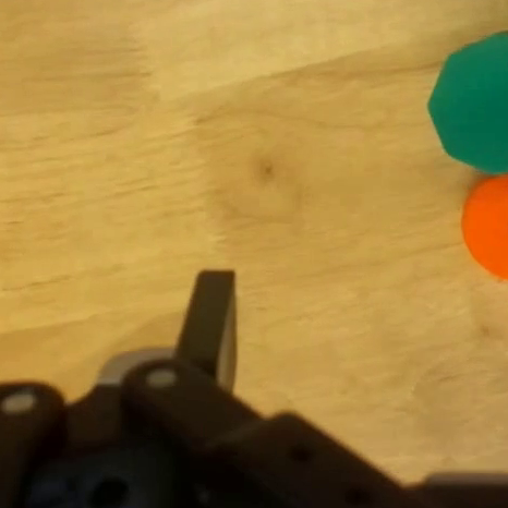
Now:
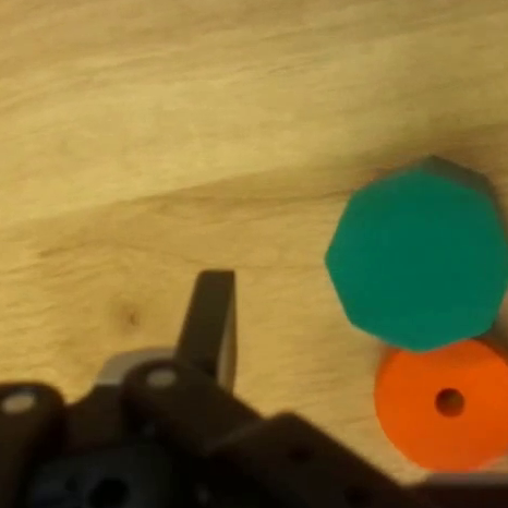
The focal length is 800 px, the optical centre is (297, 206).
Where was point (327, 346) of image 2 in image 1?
[424, 187]
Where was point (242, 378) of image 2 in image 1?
[356, 215]
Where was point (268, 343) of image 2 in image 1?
[377, 187]
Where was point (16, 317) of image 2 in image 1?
[177, 172]
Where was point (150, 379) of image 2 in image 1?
on the gripper
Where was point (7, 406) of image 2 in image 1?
on the gripper
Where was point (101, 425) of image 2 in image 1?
on the gripper
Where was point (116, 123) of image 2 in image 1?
[255, 14]
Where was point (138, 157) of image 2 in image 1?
[273, 40]
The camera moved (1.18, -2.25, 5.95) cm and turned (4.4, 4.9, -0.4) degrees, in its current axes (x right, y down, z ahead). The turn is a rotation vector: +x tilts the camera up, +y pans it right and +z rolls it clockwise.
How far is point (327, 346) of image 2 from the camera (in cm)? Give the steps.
Match in image 1: (424, 187)
Lens distortion: small
Corrected for the turn = (424, 187) rotated by (-4.4, -4.9, 0.4) degrees = (355, 249)
Parallax in y = 249 − 346 = -97 px
Pixels from centre = 249 − 206 = 43 px
Depth = (focal length × move down − pixels from centre × move ahead) ÷ parallax = (800 × (-2.25) − 43 × 5.95) ÷ (-97) = (-1800 − 255.85) ÷ (-97) = -2055.85 ÷ (-97) = 21.2 cm
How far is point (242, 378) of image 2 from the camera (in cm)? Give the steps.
Match in image 1: (356, 215)
Lens distortion: small
Corrected for the turn = (356, 215) rotated by (-4.4, -4.9, 0.4) degrees = (287, 277)
Parallax in y = 277 − 378 = -101 px
Pixels from centre = 277 − 206 = 71 px
Depth = (focal length × move down − pixels from centre × move ahead) ÷ parallax = (800 × (-2.25) − 71 × 5.95) ÷ (-101) = (-1800 − 422.45) ÷ (-101) = -2222.45 ÷ (-101) = 22.0 cm
